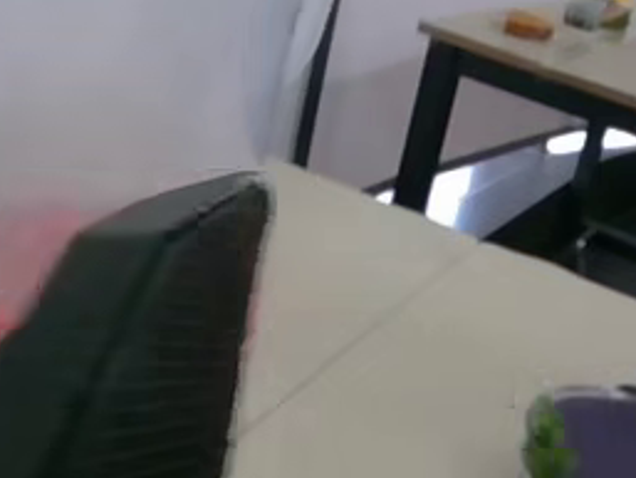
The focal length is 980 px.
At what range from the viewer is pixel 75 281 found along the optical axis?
0.077 m

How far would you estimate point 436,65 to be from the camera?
4.519 ft

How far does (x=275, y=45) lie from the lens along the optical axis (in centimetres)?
51.5

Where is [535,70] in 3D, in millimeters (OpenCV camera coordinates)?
(305, -236, 1323)

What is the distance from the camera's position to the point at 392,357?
0.567 metres

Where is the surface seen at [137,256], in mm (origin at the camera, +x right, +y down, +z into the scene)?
(-13, 1, 77)

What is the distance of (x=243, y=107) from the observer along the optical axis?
1.676ft

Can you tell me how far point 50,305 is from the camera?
0.245ft

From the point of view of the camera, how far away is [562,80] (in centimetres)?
130.8

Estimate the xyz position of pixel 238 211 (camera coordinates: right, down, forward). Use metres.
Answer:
(-0.007, -0.003, 0.095)

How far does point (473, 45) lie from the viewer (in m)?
1.354

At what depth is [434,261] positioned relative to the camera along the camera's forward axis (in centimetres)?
70.3
